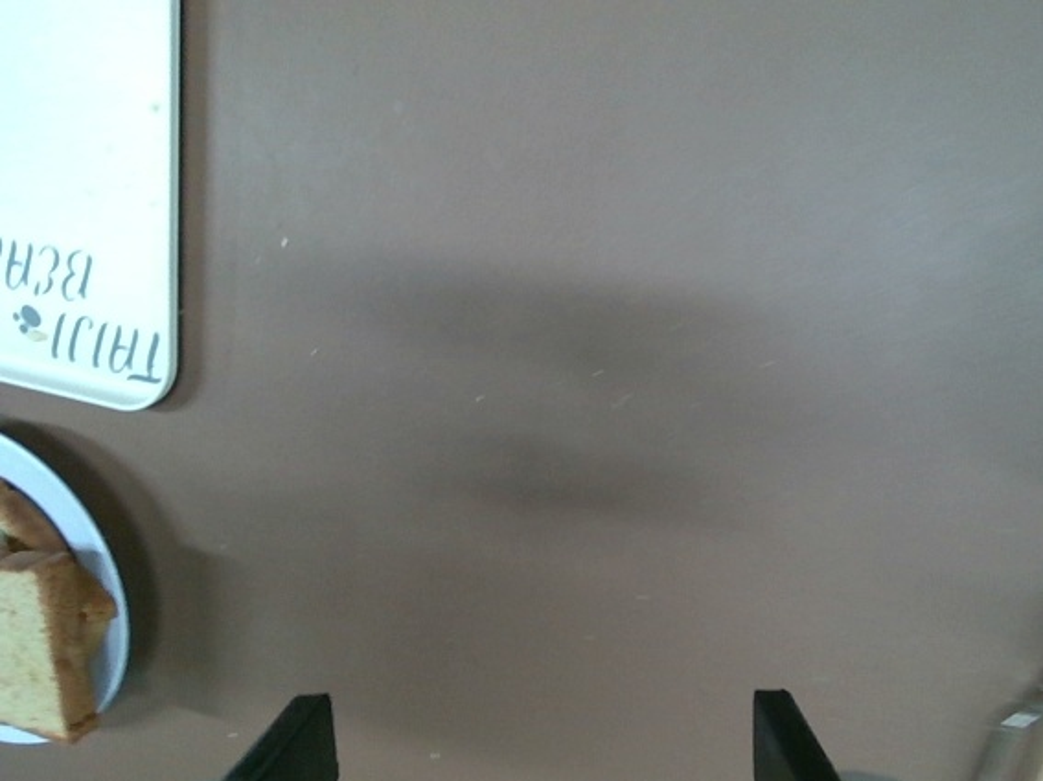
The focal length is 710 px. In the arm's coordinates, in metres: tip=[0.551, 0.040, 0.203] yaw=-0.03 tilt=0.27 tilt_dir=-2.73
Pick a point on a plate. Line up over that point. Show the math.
Plate: pixel (22, 469)
Where the gripper would land: (669, 467)
Gap right in the picture ~ -0.378 m
Gap up in the picture ~ -0.010 m
Picture right, in the arm's axes = (cos(yaw), sin(yaw)) = (cos(-0.03), sin(-0.03)) = (1.000, -0.030)
Picture up, in the arm's axes = (-sin(yaw), cos(yaw)) = (0.030, 1.000)
Move = gap right * picture right + gap up * picture up = -0.378 * (1.000, -0.030) + (-0.010) * (0.030, 1.000) = (-0.378, 0.001) m
Goal = tip + move = (0.551, 0.040) + (-0.378, 0.001) = (0.173, 0.041) m
Length of the move = sqrt((-0.378)**2 + 0.001**2) = 0.378 m
Lined up before the move (within 0.02 m)? 0.378 >= 0.02, so no
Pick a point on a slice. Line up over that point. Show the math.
Slice: pixel (46, 693)
Where the gripper would land: (669, 467)
Gap right in the picture ~ -0.344 m
Gap up in the picture ~ -0.131 m
Picture right, in the arm's axes = (cos(yaw), sin(yaw)) = (cos(-0.03), sin(-0.03)) = (1.000, -0.030)
Picture up, in the arm's axes = (-sin(yaw), cos(yaw)) = (0.030, 1.000)
Move = gap right * picture right + gap up * picture up = -0.344 * (1.000, -0.030) + (-0.131) * (0.030, 1.000) = (-0.348, -0.121) m
Goal = tip + move = (0.551, 0.040) + (-0.348, -0.121) = (0.203, -0.081) m
Length of the move = sqrt((-0.348)**2 + (-0.121)**2) = 0.368 m
Lined up before the move (within 0.02 m)? 0.368 >= 0.02, so no
